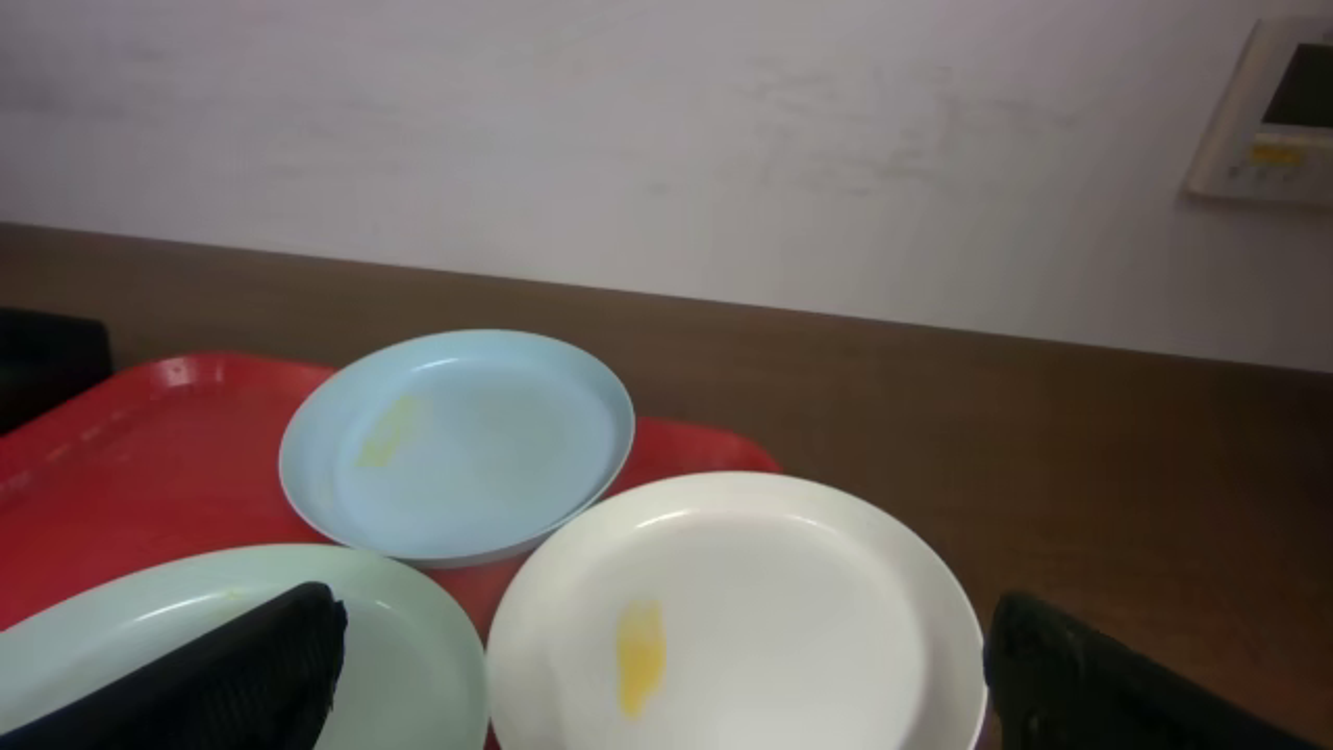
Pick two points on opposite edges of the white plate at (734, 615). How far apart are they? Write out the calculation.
Physical size ~ 18.5 cm
Opposite edges: (498, 611), (971, 611)
Size in pixels = 971 - 498 = 473 px
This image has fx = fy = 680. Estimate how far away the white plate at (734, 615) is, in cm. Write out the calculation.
Depth = focal length * physical size / size in pixels = 680 * 18.5 / 473 = 26.6 cm
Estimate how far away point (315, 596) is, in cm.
8.9
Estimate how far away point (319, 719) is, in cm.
9.0
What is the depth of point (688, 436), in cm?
40.2
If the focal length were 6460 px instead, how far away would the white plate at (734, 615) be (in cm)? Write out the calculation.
Depth = focal length * physical size / size in pixels = 6460 * 18.5 / 473 = 252.7 cm
